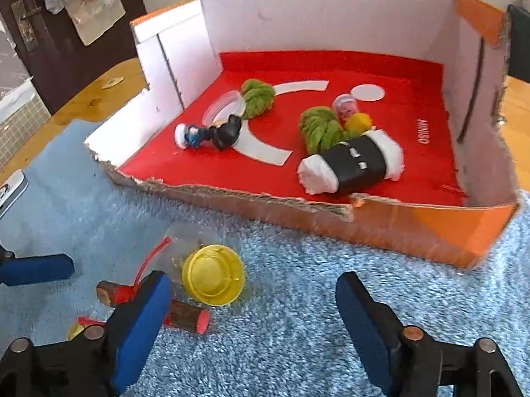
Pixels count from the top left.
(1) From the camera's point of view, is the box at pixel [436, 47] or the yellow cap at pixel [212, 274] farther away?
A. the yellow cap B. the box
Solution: B. the box
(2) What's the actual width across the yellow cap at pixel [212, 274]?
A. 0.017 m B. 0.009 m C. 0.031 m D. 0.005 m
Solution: C. 0.031 m
